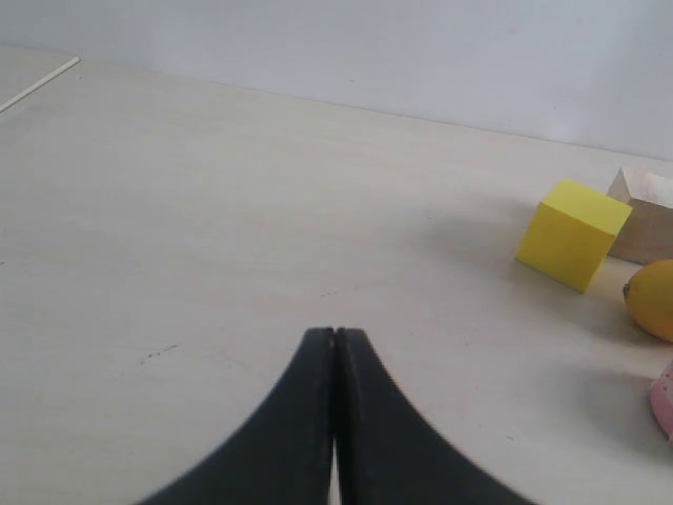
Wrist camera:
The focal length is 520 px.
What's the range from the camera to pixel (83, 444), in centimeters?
26.9 cm
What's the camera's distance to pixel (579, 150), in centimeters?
64.9 cm
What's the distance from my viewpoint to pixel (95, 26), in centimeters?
66.3 cm
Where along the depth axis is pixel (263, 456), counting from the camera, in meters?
0.068 m
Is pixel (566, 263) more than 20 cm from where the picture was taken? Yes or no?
Yes
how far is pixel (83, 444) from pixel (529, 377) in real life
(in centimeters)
26.4 cm
